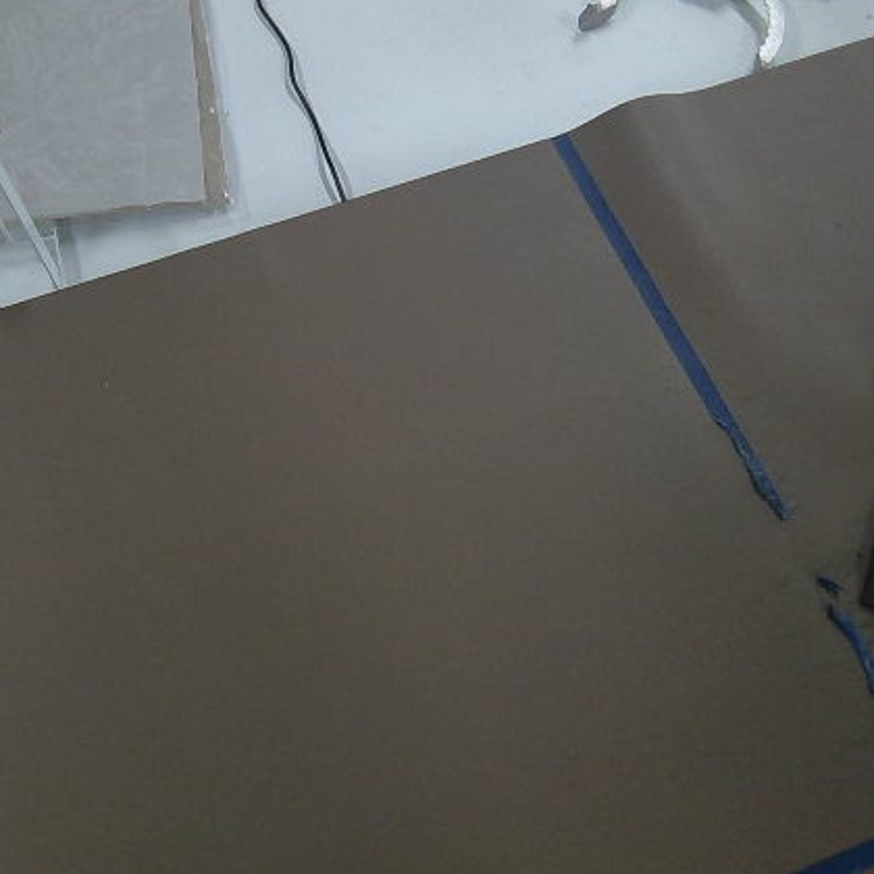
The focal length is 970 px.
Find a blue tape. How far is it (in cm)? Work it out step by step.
Pixel: (627, 252)
Opposite edges: (559, 139), (783, 519)
Apparent size = sqrt((783 - 559)^2 + (519 - 139)^2) = 441 px
Physical size ≈ 25.2 cm
Distance from the camera = focal length * physical size / apparent size = 970 * 25.2 / 441 = 55.4 cm
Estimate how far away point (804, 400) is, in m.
0.507
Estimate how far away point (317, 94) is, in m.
0.735
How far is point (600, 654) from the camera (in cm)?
45.5
